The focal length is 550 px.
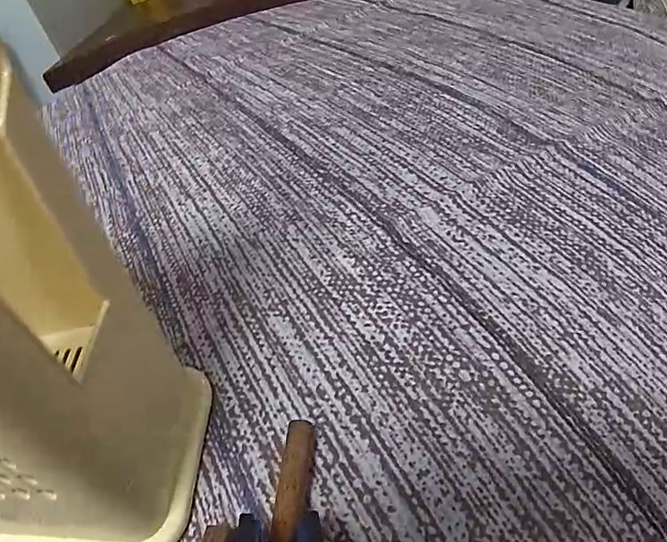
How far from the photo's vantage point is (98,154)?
13.06 inches

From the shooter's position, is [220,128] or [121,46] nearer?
[220,128]

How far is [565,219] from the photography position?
181 millimetres

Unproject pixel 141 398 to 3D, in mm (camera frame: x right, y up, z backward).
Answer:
(-47, -30, -125)

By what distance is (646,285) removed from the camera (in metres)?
0.152

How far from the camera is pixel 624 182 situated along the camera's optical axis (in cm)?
19.0

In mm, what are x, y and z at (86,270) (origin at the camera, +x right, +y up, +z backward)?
(-53, 2, -111)

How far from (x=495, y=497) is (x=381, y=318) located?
0.067m

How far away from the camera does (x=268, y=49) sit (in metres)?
0.391

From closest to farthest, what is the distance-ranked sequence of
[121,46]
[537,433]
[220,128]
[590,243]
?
[537,433]
[590,243]
[220,128]
[121,46]

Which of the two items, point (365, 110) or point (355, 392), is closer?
point (355, 392)

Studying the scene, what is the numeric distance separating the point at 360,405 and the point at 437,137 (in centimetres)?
13.7

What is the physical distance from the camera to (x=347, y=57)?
0.336 meters

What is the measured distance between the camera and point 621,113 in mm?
225

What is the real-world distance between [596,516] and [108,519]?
116mm

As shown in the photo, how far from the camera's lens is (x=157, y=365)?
13.6 cm

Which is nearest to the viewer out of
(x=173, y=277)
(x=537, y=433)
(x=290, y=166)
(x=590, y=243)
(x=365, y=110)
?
(x=537, y=433)

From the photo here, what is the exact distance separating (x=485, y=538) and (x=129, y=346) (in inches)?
3.72

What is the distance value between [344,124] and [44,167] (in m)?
0.183

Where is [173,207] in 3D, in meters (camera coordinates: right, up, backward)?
(-0.073, 0.031, -0.248)

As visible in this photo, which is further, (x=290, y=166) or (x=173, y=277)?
(x=290, y=166)

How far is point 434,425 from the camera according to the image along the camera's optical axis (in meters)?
0.136

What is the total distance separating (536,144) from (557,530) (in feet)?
0.532
